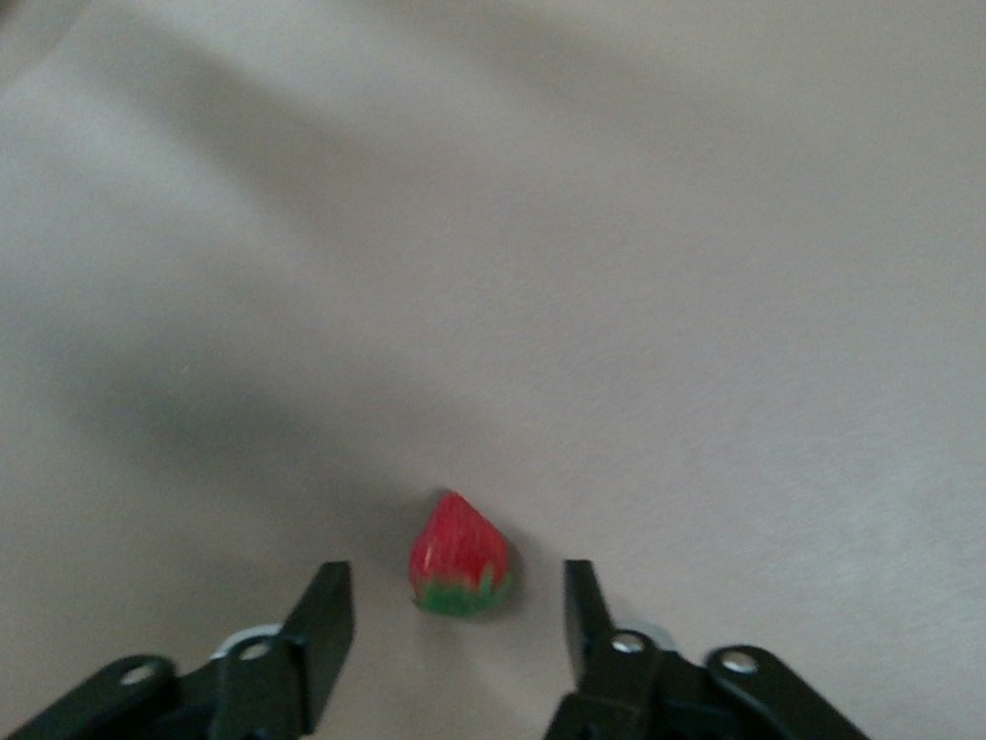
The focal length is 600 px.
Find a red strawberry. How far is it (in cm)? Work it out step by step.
Location: (459, 569)
Endpoints: (434, 611), (488, 521)
Size in the image = sqrt((488 - 434)^2 + (611 - 521)^2) = 105 px
Real size ≈ 3.3 cm
Depth = focal length * real size / size in the image = 600 * 3.3 / 105 = 18.9 cm
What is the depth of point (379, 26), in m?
0.244
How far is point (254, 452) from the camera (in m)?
0.217
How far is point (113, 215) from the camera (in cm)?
24.5
